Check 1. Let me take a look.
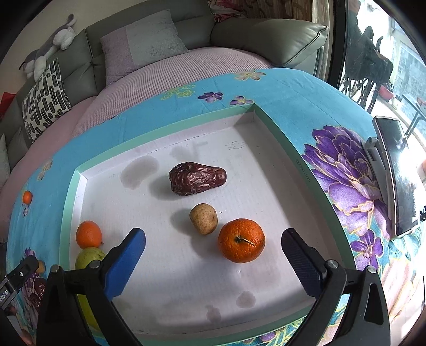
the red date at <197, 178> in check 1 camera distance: 152 mm
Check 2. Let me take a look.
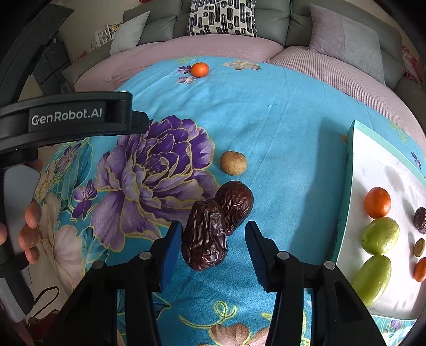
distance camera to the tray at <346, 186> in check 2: 132 mm
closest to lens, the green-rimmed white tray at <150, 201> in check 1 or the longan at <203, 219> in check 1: the longan
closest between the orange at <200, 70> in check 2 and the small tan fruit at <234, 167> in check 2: the small tan fruit
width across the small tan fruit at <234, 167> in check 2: 28 mm
